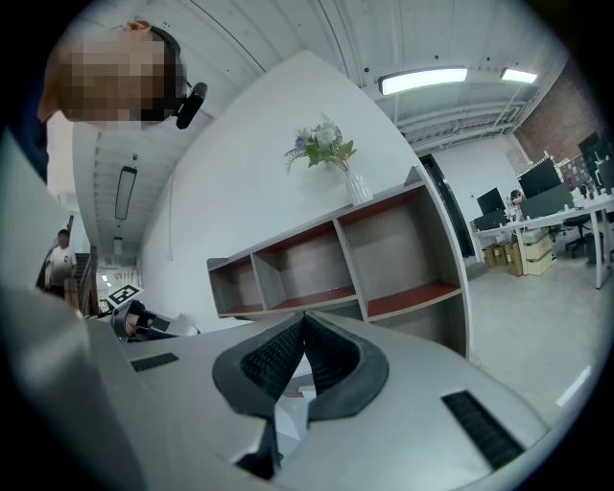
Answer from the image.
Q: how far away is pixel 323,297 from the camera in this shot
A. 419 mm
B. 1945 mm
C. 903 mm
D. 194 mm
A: A
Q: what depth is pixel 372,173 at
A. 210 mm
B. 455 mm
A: B
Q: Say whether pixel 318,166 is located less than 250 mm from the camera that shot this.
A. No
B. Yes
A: A
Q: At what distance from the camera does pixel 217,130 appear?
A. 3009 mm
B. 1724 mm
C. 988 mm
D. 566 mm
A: C
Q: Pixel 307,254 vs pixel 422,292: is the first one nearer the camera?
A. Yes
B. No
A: B
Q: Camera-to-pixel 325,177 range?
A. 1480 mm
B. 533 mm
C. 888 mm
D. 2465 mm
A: B
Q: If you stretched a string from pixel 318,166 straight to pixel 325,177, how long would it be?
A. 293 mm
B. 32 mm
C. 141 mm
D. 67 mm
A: D
